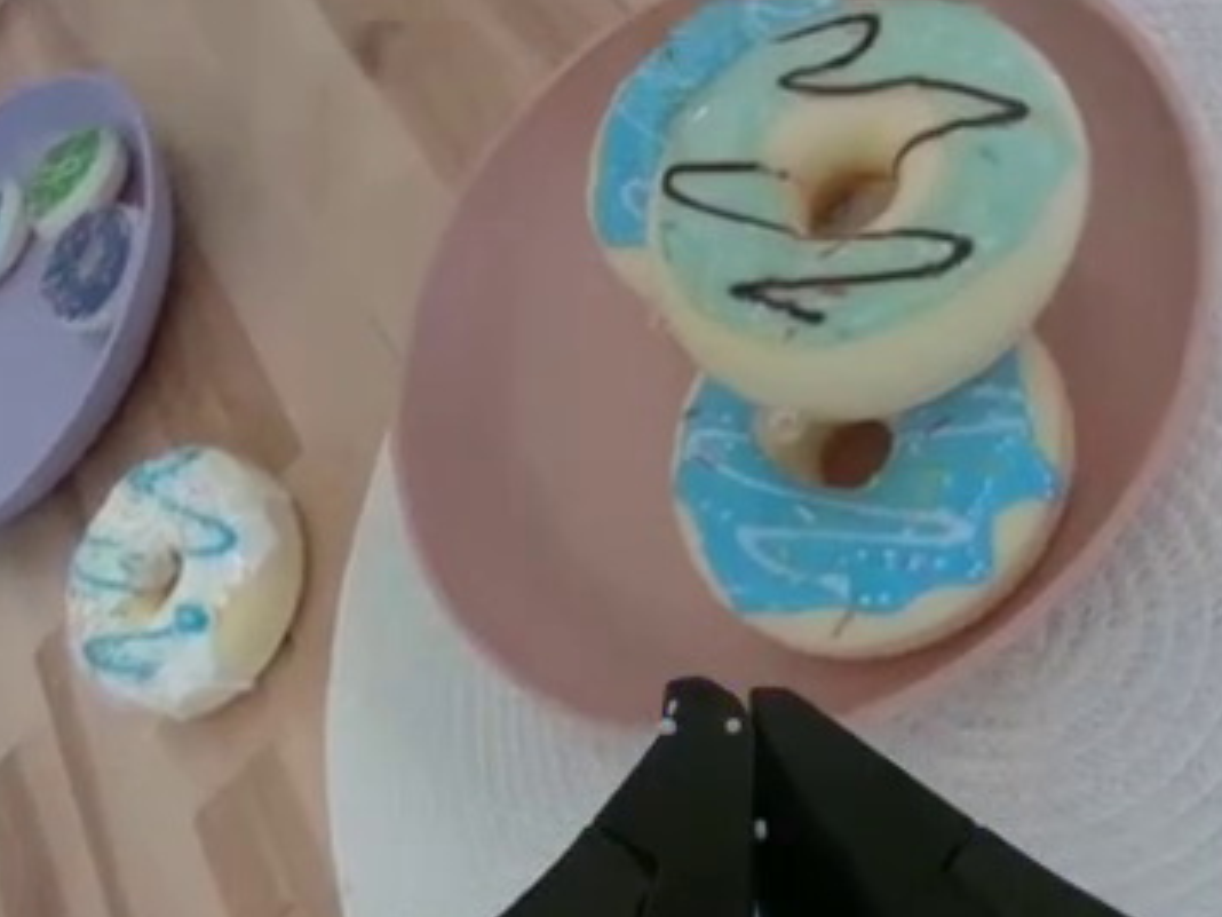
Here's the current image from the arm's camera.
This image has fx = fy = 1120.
Query: Can you tell me which is farther away, the tiny cream donut near (190, 564) or the white-iced donut near (846, 317)?
Result: the tiny cream donut
Query: Measure the width of the white-iced donut near (846, 317) from the image. Give it in m. Round it.
Result: 0.08 m
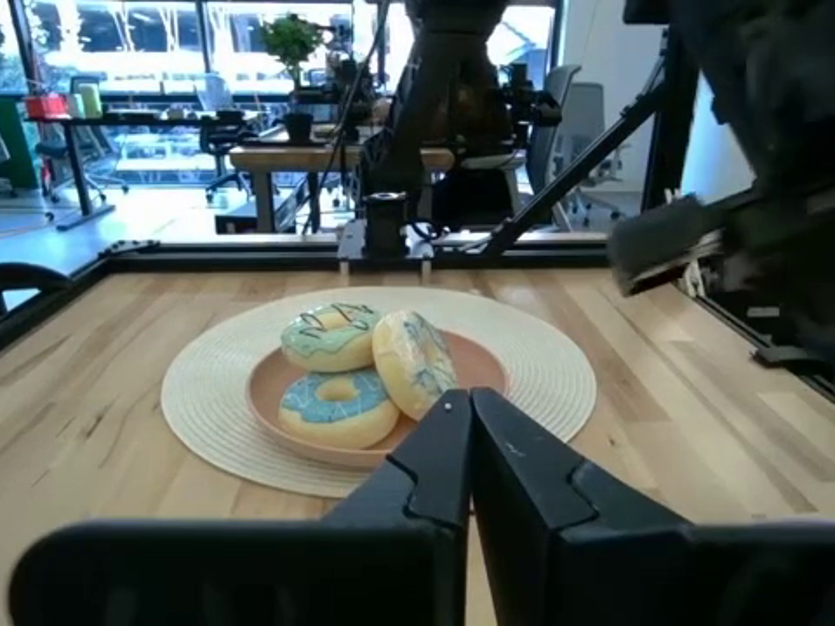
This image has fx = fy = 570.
Query: Measure the width of the pale donut near (338, 411) from the image. Give it in m. Round it.
Result: 0.08 m
